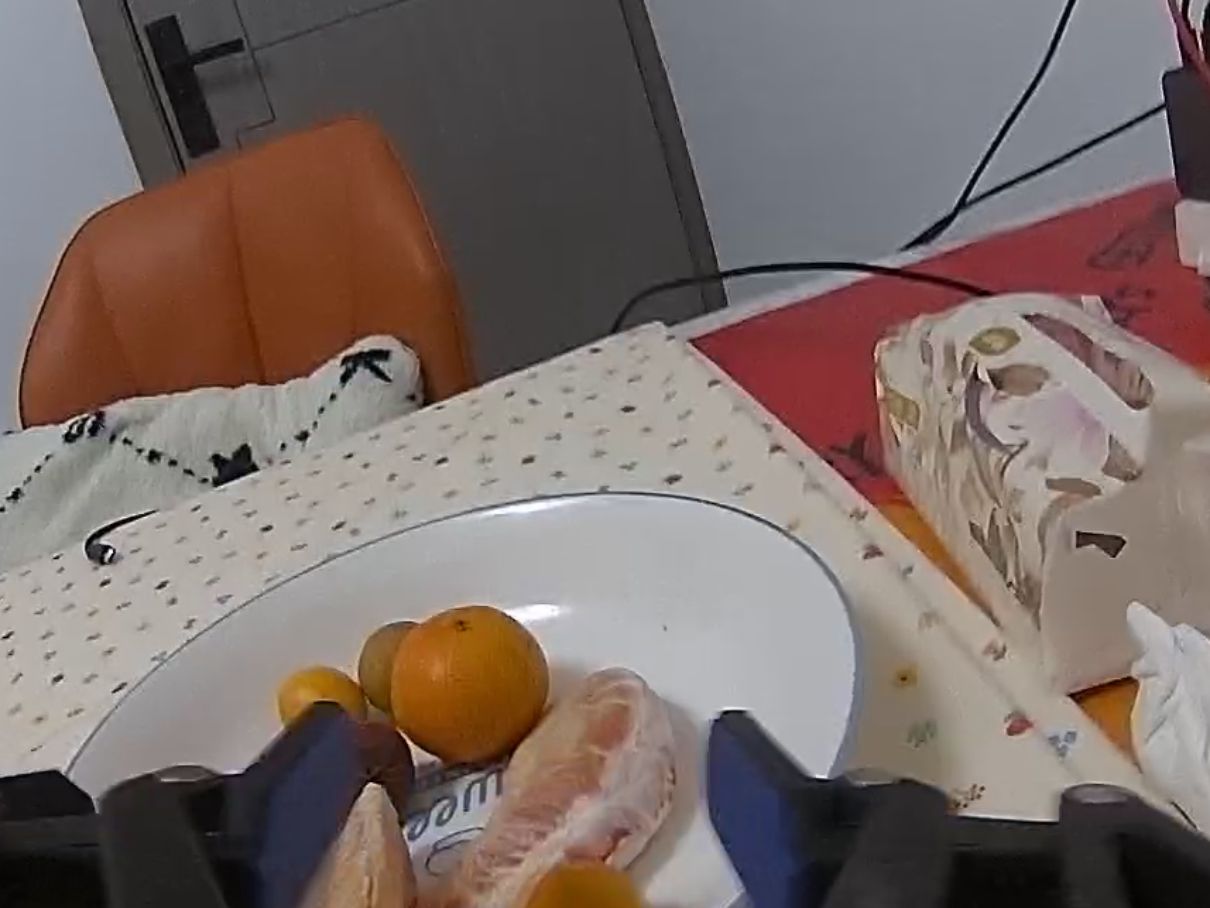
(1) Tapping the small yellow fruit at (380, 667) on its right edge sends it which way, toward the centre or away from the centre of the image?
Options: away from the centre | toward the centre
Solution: away from the centre
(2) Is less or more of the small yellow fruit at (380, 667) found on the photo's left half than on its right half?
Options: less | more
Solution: more
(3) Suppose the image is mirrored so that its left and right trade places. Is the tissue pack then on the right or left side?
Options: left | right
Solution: left
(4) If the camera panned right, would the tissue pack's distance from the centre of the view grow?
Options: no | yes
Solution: no
